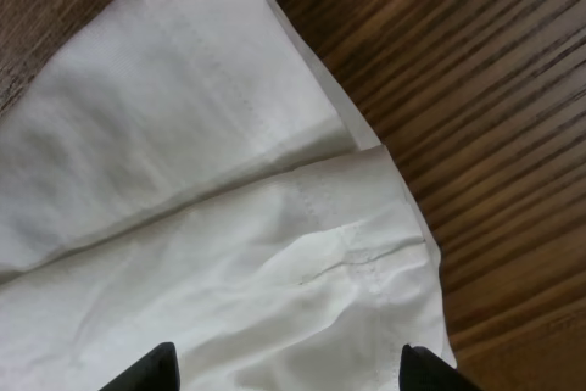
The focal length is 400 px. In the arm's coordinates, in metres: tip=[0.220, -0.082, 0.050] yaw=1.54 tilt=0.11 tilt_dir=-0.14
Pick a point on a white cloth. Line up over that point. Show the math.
White cloth: at (273, 274)
Where the gripper would land: (301, 235)
Offset right in the picture: about -0.010 m
Offset up in the picture: about -0.018 m
Picture right, in the arm's axes = (cos(yaw), sin(yaw)) = (cos(1.54), sin(1.54)) = (0.031, 1.000)
Picture up, in the arm's axes = (-sin(yaw), cos(yaw)) = (-1.000, 0.031)
Move = offset right * picture right + offset up * picture up = -0.010 * (0.031, 1.000) + (-0.018) * (-1.000, 0.031) = (0.018, -0.011) m
New position = tip + move = (0.220, -0.082) + (0.018, -0.011) = (0.238, -0.093) m
Length of the move = sqrt(0.018^2 + (-0.011)^2) = 0.021 m
Already lined up (within 0.02 m)? 0.021 >= 0.02, so no
